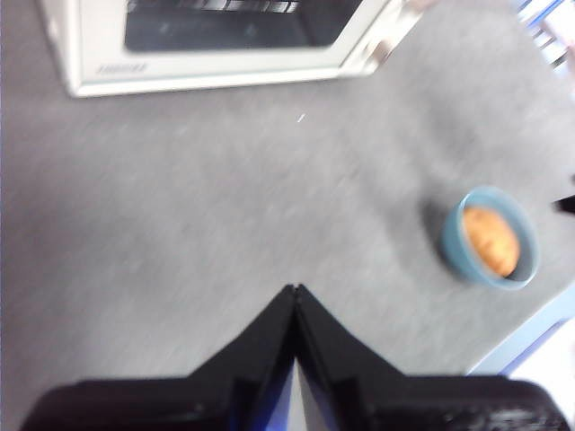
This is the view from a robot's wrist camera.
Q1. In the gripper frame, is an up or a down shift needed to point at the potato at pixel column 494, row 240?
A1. down

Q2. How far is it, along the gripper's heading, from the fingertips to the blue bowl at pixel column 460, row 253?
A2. about 12.4 in

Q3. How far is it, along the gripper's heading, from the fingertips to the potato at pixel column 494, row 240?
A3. about 12.9 in

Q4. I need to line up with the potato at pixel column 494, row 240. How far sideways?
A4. right 9.0 in

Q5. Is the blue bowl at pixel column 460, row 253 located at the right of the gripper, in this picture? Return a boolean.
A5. true

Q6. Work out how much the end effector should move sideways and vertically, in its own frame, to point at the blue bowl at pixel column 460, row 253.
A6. right 7.4 in; down 5.2 in

